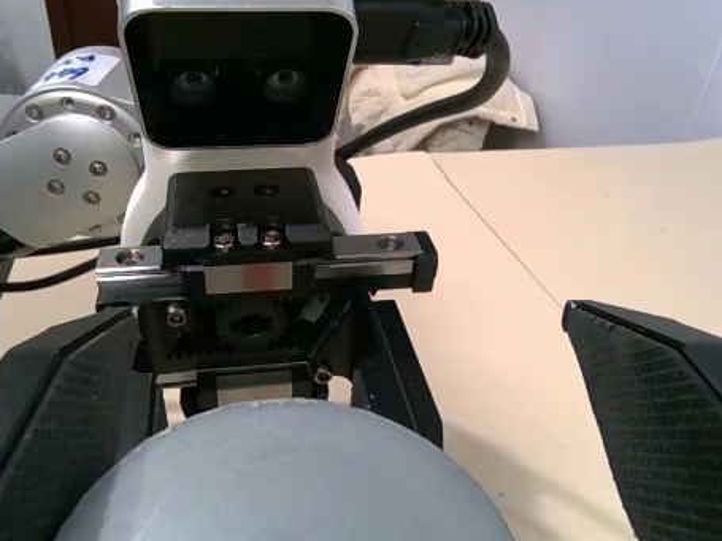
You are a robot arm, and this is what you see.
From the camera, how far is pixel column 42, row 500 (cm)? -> 6.4 centimetres
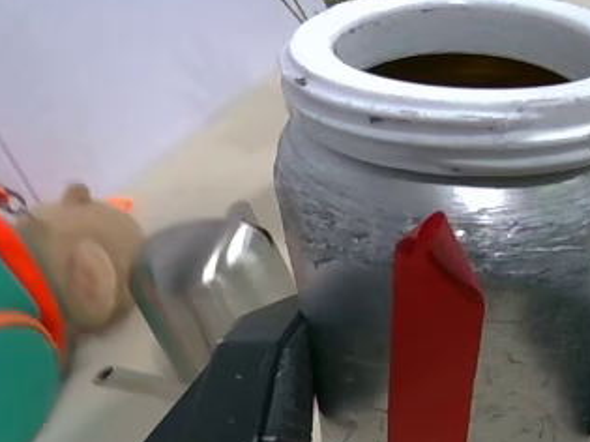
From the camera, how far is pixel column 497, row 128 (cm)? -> 6.4 centimetres
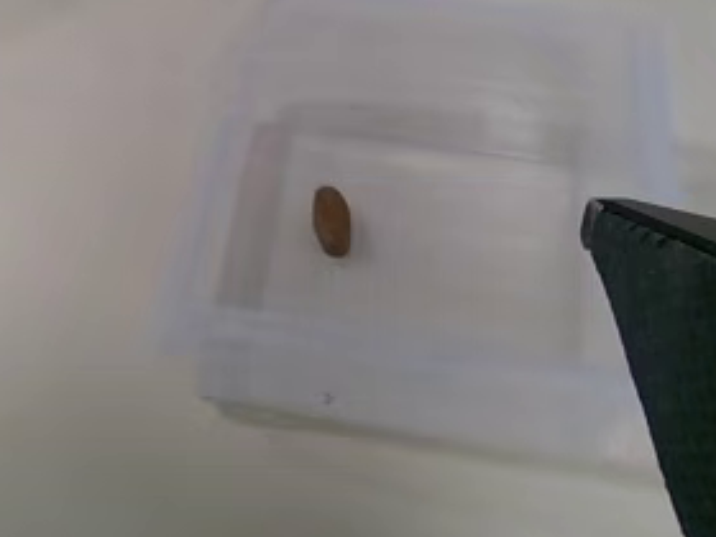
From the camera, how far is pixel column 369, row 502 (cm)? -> 24.7 centimetres
